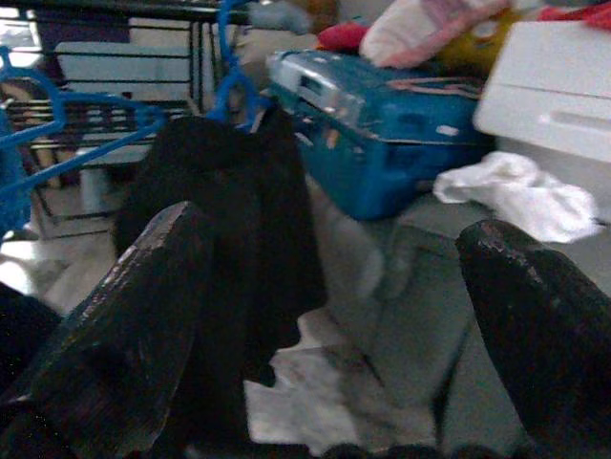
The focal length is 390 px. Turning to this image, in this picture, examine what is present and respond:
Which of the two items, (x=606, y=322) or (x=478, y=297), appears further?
(x=478, y=297)

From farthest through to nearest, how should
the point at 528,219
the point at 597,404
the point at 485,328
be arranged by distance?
the point at 528,219 → the point at 485,328 → the point at 597,404

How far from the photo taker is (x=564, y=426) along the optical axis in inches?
2.56

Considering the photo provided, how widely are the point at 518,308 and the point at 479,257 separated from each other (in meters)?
0.018

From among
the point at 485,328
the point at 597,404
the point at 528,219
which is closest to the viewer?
the point at 597,404

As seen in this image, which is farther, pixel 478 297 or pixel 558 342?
pixel 478 297

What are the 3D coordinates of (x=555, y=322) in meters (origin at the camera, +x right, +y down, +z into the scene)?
(0.043, 0.016, 0.065)

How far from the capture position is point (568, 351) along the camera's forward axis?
0.206ft

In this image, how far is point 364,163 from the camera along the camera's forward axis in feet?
2.355

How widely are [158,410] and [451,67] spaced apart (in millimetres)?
944

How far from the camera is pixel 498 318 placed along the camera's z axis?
0.268 ft

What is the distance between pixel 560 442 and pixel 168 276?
7.4 centimetres

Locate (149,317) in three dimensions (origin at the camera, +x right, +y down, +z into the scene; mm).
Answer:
(-27, 16, 67)

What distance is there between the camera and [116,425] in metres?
0.062

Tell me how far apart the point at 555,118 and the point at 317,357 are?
668 millimetres

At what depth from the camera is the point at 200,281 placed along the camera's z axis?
0.296 feet

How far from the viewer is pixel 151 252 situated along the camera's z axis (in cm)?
7.2

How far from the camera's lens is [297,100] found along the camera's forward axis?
3.024 feet

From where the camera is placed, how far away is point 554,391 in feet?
0.218

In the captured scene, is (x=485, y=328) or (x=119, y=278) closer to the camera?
(x=119, y=278)

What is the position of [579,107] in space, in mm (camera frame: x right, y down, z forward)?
(392, -169, 545)

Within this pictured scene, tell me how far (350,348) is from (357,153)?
0.476 meters

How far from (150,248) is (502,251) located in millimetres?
72
